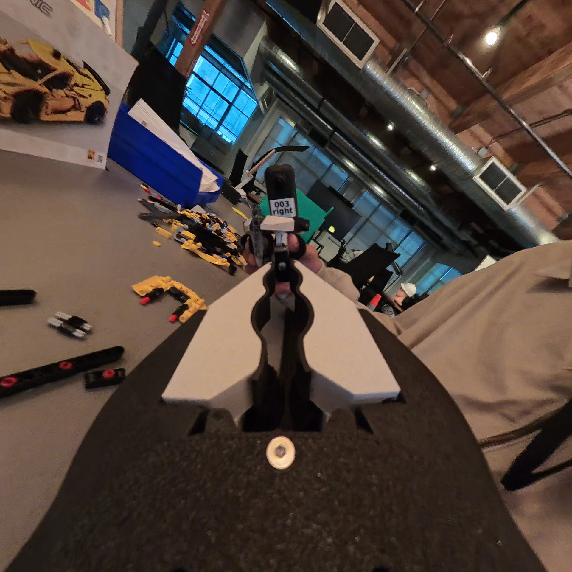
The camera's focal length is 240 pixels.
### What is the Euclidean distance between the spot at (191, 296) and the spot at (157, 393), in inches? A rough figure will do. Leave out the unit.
10

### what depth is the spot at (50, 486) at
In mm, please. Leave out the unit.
110

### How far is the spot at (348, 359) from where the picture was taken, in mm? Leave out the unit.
75

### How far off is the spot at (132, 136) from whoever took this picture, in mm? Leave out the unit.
511

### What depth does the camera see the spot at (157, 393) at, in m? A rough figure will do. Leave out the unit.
0.06

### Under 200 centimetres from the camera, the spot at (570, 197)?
No

